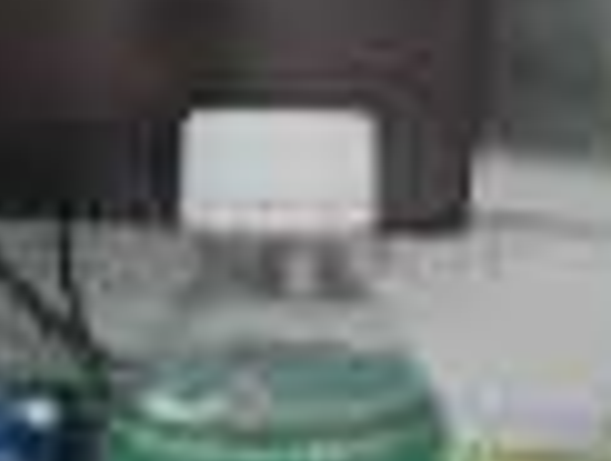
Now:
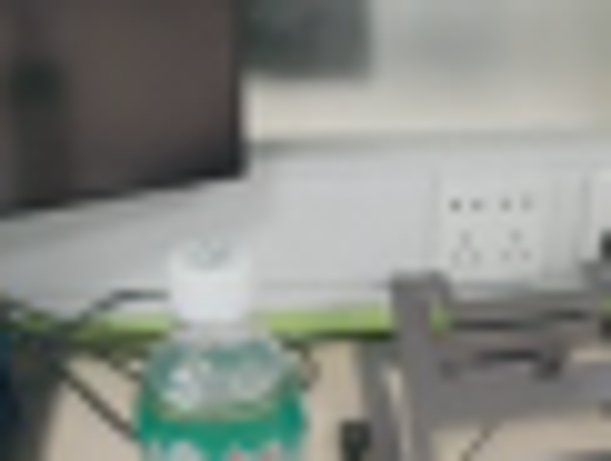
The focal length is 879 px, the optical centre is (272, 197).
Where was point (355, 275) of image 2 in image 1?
[592, 413]
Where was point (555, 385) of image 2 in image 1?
out of view
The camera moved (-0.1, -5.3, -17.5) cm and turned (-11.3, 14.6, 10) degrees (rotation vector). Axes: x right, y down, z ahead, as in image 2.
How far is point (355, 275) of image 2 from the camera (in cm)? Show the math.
Same point in image 1: (592, 413)
Lens distortion: too large to triangulate
Depth by eye ≈ 63.6 cm
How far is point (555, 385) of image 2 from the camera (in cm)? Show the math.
Same point in image 1: out of view, so can't triangulate
Depth by eye ≈ 50.7 cm
